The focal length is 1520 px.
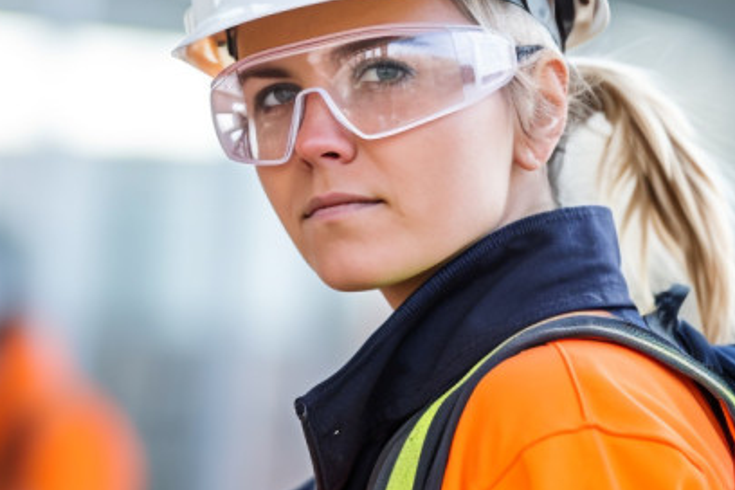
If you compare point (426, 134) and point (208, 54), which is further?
point (208, 54)

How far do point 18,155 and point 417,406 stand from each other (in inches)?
279

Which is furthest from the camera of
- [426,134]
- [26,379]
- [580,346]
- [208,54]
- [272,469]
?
[272,469]

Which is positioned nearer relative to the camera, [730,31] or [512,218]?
[512,218]

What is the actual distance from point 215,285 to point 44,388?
2.10 meters

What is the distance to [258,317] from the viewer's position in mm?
7055

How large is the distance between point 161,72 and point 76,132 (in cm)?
58

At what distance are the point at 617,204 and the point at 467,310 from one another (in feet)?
1.54

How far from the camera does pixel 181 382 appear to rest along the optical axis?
7650mm

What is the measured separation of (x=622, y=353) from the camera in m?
1.13

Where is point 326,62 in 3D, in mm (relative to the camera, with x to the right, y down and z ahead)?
(-36, -161, 1346)

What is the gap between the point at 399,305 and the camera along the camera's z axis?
55.4 inches

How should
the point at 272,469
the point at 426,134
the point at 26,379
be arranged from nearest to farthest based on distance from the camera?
the point at 426,134, the point at 26,379, the point at 272,469

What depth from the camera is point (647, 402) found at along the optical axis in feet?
3.54

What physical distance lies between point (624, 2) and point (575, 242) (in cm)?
587

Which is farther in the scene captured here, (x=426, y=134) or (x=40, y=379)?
(x=40, y=379)

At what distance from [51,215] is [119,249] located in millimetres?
412

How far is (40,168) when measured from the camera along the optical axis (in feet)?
26.0

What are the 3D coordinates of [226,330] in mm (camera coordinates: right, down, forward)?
(-668, 404, 7169)

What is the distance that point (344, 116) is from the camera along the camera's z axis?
1.31 metres

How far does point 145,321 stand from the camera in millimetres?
7795

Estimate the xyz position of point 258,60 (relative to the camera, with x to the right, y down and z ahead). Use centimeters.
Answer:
(-10, -17, 138)

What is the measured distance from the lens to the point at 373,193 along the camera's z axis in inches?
52.1
